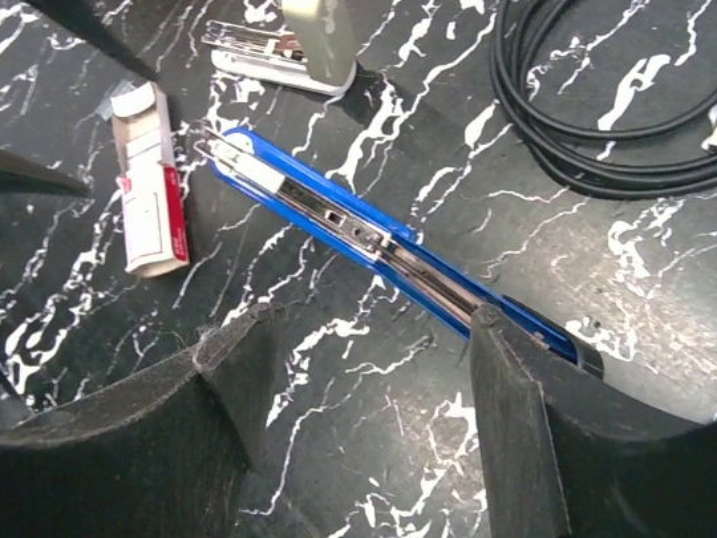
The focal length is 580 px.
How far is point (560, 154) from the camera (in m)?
0.301
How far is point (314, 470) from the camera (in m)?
0.329
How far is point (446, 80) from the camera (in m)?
0.343
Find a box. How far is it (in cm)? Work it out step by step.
Pixel: (154, 241)
Opposite edges: (119, 183), (178, 176)
Size in pixels = √((178 - 119)² + (183 - 176)²) = 59 px
True size ≈ 3.8 cm
Depth = focal length · true size / size in pixels = 580 · 3.8 / 59 = 37.4 cm
